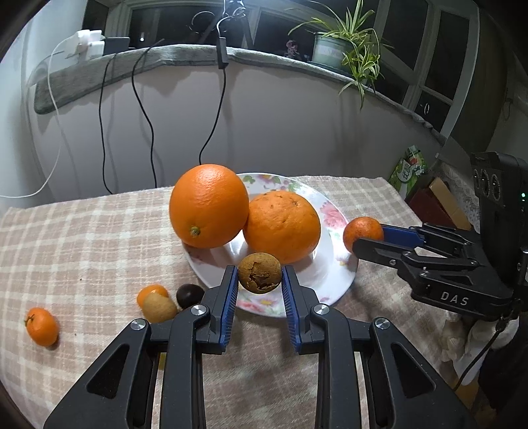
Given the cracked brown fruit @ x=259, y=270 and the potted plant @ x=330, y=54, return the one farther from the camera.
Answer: That would be the potted plant.
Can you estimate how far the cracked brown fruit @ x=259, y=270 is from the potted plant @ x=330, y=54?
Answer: I get 22 in.
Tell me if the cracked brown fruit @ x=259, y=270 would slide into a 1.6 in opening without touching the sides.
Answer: Yep
